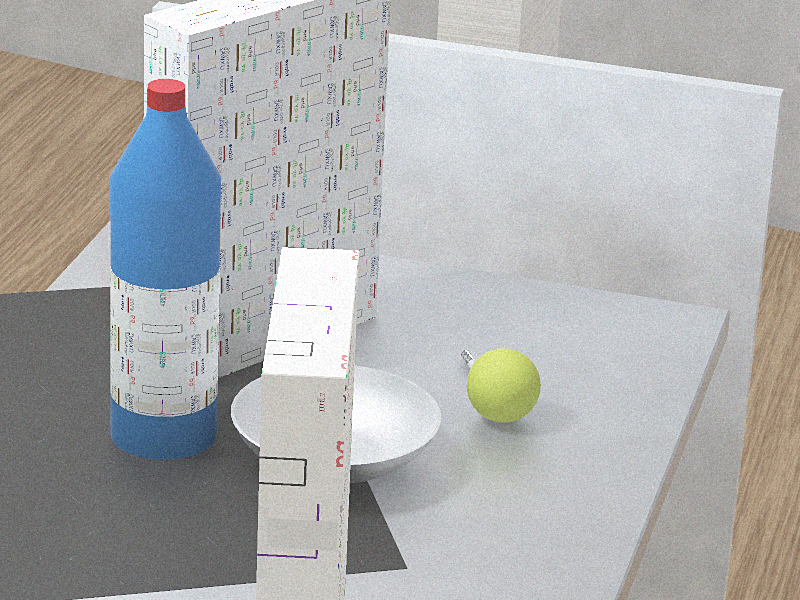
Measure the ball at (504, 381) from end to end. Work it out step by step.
Actual size ≈ 6.2 cm
Endpoints: (504, 348), (504, 422)
Size in the image = 422 − 348 = 74 px
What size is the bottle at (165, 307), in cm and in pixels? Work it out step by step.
Actual size ≈ 31.7 cm
Endpoints: (165, 79), (165, 459)
Size in the image = 459 − 79 = 380 px
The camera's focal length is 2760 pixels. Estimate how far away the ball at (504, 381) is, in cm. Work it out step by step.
Depth = focal length × actual size / size in the image = 2760 × 6.2 / 74 = 231.2 cm
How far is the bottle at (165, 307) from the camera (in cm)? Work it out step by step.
Depth = focal length × actual size / size in the image = 2760 × 31.7 / 380 = 230.2 cm
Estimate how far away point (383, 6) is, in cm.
237.0
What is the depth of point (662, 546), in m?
2.831
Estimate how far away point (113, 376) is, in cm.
225.4
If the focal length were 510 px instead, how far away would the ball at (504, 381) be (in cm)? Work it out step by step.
Depth = focal length × actual size / size in the image = 510 × 6.2 / 74 = 42.7 cm
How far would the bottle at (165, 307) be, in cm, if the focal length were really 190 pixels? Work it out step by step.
Depth = focal length × actual size / size in the image = 190 × 31.7 / 380 = 15.8 cm
